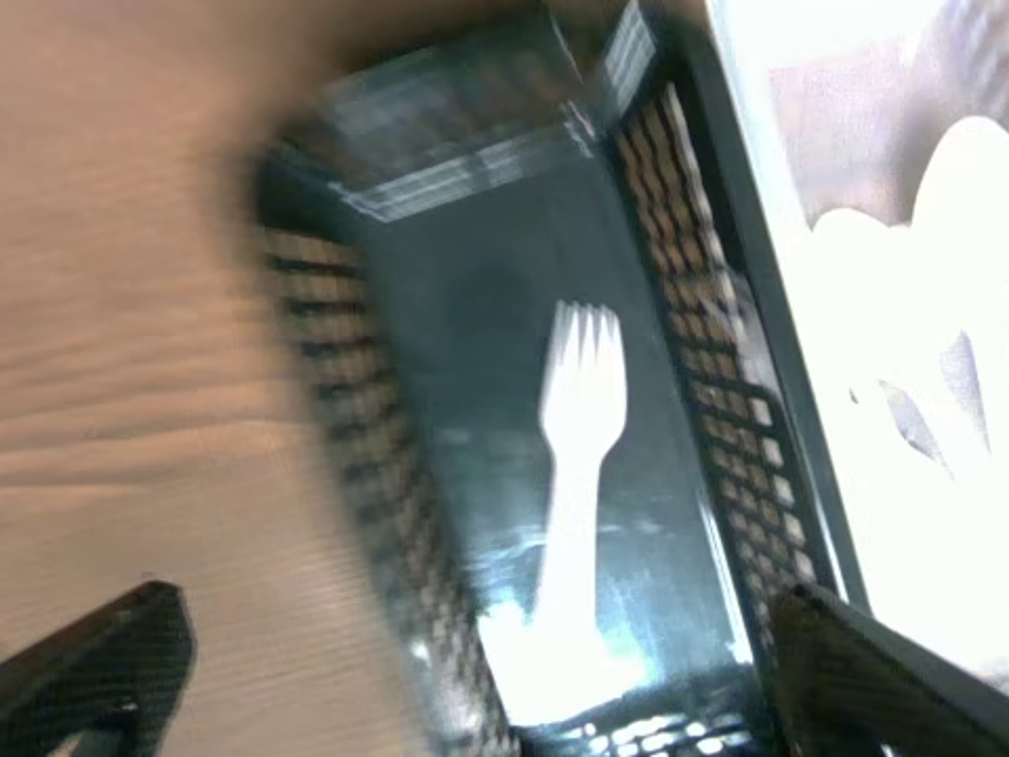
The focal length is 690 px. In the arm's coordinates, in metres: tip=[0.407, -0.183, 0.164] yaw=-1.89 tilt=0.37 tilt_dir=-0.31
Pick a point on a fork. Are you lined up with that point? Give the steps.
Fork: pixel (585, 364)
Going straight down, the gripper lands at: (470, 428)
Error right in the image ≈ 0.043 m
Error up in the image ≈ 0.025 m
Image right, in the arm's axes = (cos(yaw), sin(yaw)) = (cos(-1.89), sin(-1.89)) = (-0.314, -0.949)
Image up, in the arm's axes = (-sin(yaw), cos(yaw)) = (0.949, -0.314)
Move = error right × image right + error up × image up = 0.043 × (-0.314, -0.949) + 0.025 × (0.949, -0.314) = (0.010, -0.049) m
New position = tip + move = (0.407, -0.183) + (0.010, -0.049) = (0.417, -0.232) m
Distance to move = √(0.010² + (-0.049)²) = 0.050 m
Lined up (within 0.02 m)? 0.050 ≥ 0.02, so no
